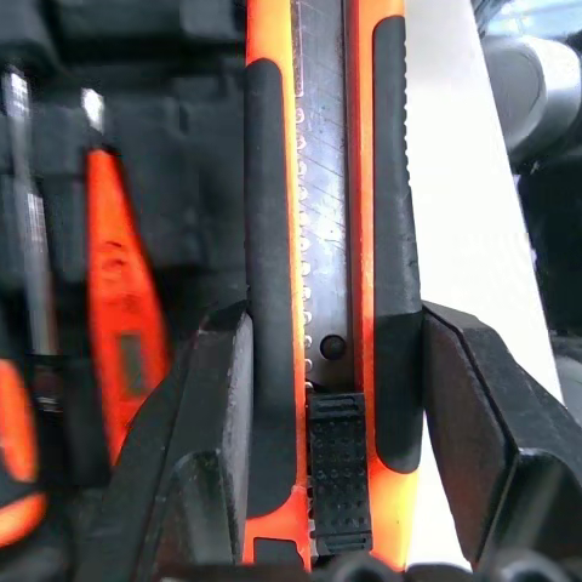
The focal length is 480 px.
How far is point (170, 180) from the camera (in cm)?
13.4
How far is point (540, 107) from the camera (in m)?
0.312
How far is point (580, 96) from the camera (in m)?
0.317
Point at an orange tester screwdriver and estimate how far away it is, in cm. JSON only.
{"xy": [130, 338], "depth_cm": 12.4}
